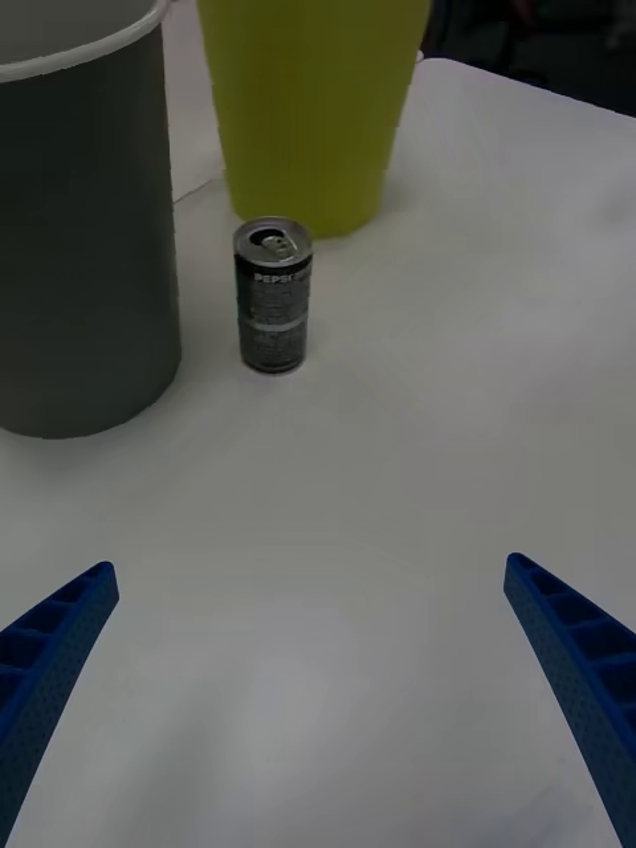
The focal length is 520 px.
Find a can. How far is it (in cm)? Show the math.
Location: (272, 294)
Edges: (273, 217), (273, 374)
Size in the image = 374 − 217 = 157 px
True size ≈ 11.3 cm
Distance = focal length × true size ÷ size in the image = 520 × 11.3 ÷ 157 = 37.4 cm
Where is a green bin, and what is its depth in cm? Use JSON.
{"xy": [310, 105], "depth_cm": 40.3}
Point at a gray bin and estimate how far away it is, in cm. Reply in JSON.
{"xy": [81, 240], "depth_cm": 25.0}
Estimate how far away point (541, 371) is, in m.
0.42
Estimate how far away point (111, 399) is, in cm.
34.7
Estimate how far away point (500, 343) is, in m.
0.44
